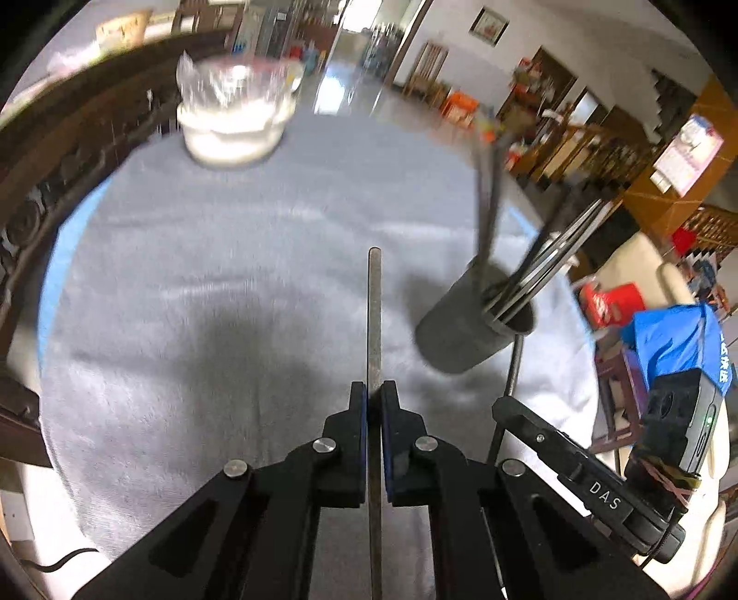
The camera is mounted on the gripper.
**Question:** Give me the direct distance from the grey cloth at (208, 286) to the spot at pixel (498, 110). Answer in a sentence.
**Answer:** That's roughly 518 centimeters.

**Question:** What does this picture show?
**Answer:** A black gripper holds a thin stick upright over a table covered with a grey cloth, with a dark cup of sticks and a white bowl on it, in a cluttered home.

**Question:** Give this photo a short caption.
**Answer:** Gripper above a cloth-covered table

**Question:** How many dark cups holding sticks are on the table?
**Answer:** There is one dark cup holding sticks.

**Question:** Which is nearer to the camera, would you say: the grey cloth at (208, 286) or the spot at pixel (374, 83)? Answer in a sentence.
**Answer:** The grey cloth at (208, 286) is in front.

